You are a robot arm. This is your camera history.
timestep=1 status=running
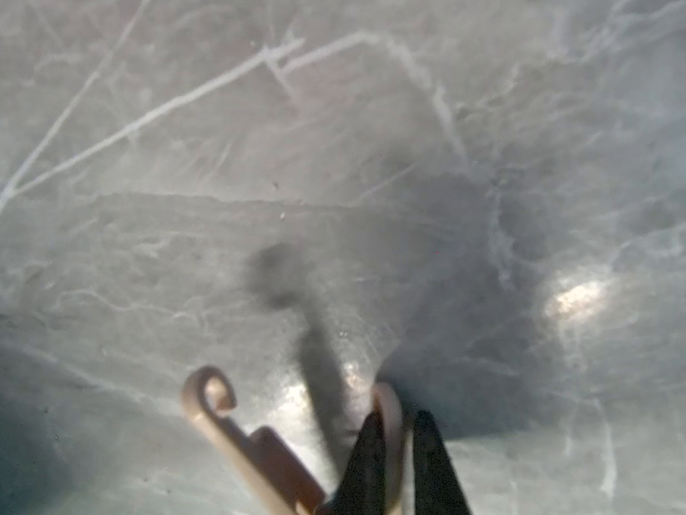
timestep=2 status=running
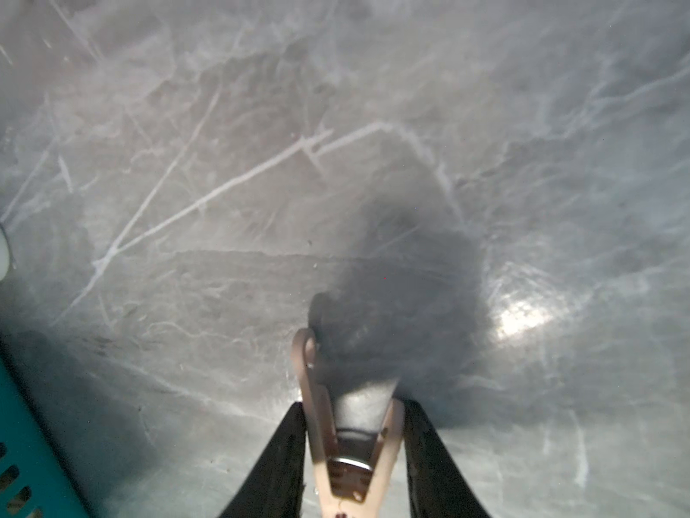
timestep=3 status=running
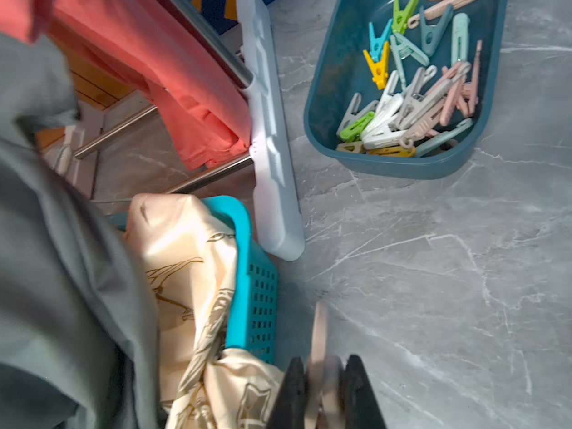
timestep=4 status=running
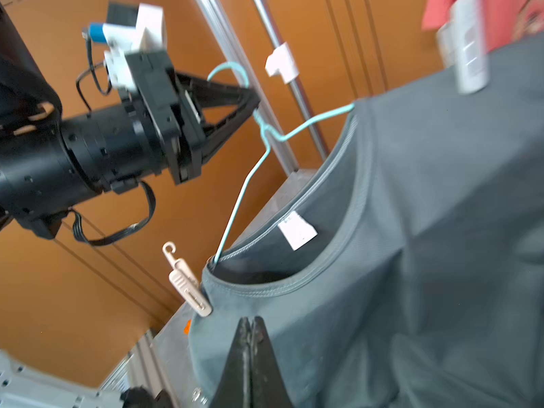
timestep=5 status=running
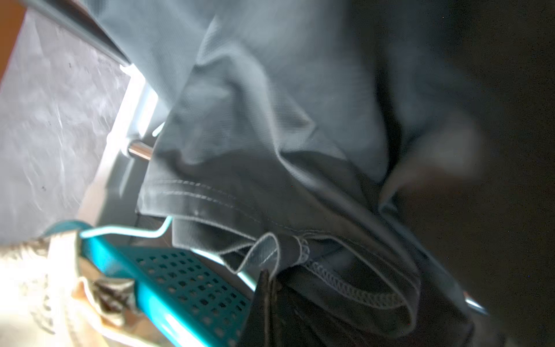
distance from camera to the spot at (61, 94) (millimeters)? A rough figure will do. 300 mm
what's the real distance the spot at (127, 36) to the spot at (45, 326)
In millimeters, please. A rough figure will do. 163 mm
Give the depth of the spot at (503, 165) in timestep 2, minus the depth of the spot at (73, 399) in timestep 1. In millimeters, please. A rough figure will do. -59 mm
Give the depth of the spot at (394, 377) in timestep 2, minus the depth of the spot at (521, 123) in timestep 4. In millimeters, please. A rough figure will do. -67 mm
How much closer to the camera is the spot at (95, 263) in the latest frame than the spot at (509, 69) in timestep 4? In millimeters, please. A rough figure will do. 61 mm
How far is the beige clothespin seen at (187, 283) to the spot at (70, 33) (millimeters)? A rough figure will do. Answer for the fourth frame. 624 mm
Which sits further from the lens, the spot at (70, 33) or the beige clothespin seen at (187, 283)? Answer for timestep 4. the spot at (70, 33)
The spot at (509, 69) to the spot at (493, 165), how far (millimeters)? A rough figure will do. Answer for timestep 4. 61 mm
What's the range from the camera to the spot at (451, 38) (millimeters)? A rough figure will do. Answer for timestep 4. 169 mm
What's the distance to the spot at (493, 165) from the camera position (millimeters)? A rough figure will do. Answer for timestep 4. 166 mm
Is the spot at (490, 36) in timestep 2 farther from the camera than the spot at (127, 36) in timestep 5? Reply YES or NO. NO
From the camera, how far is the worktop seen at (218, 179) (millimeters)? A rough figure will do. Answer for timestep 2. 90 mm
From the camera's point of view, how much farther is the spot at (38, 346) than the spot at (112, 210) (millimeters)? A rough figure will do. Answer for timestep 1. 23 mm
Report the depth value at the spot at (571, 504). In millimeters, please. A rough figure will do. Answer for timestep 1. 97 mm
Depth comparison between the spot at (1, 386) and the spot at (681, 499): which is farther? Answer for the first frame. the spot at (1, 386)
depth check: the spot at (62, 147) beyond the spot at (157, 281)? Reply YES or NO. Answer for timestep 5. YES
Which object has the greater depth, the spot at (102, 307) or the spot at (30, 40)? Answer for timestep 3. the spot at (102, 307)
